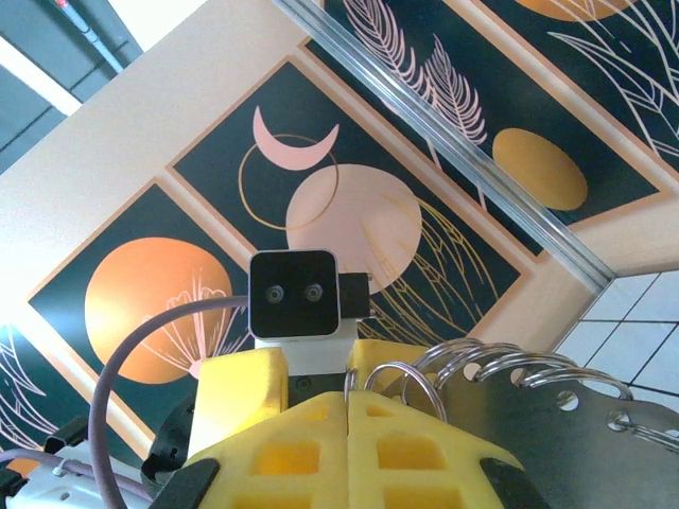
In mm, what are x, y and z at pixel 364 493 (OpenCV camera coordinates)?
(3, 31, 55)

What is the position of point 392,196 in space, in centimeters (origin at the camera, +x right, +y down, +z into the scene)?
(9.9, -11.7, 78.9)

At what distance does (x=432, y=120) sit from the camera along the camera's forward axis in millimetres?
787

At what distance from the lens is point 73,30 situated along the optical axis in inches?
97.18

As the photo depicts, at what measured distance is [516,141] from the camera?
677 mm

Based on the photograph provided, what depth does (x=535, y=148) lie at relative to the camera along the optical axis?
656 millimetres

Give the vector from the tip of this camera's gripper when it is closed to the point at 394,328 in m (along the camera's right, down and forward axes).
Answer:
(0.097, 0.090, 0.664)

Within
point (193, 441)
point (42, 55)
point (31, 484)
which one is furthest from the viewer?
point (42, 55)

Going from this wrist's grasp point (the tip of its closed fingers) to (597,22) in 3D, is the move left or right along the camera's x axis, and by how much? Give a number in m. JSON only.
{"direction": "right", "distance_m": 0.270}

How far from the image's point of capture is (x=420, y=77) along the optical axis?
28.97 inches

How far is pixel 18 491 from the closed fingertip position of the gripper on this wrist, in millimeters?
331

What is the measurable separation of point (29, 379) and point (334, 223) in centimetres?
60.4

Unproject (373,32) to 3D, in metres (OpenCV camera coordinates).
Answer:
(0.061, -0.398, 0.732)

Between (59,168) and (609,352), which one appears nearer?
(609,352)

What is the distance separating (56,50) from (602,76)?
3092 millimetres

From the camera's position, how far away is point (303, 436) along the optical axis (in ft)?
0.232

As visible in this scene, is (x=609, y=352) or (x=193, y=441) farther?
(x=609, y=352)

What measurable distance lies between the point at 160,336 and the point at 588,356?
69.3 centimetres

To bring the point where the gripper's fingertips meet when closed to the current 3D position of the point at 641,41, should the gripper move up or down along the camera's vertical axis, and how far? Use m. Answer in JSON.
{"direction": "up", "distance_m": 0.254}

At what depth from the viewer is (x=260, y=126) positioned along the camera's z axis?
0.798 metres

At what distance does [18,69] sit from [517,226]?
2.250 meters

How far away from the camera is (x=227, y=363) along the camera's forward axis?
0.378 ft

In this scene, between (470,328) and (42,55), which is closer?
(470,328)

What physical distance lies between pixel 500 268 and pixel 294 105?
498 millimetres

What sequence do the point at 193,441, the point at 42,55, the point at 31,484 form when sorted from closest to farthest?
1. the point at 193,441
2. the point at 31,484
3. the point at 42,55

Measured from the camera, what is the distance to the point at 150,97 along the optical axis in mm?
793

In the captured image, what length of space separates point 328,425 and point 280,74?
2.757 ft
